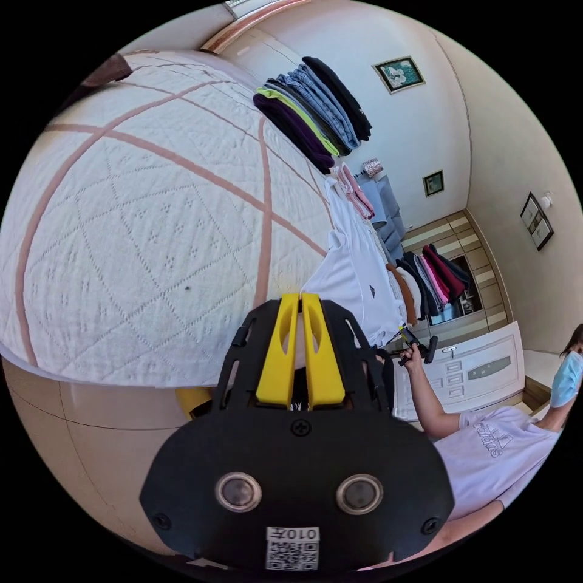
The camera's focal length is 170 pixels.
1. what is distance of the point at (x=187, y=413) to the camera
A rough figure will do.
About 48 centimeters from the camera.
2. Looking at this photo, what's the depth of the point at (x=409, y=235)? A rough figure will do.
That's 379 centimeters.
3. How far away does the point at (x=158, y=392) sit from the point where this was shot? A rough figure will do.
Depth: 46 centimeters.
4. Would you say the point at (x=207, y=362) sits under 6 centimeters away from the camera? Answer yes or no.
No
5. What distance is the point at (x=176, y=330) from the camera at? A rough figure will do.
Around 10 centimeters.
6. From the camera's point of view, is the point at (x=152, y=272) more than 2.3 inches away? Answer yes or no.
Yes
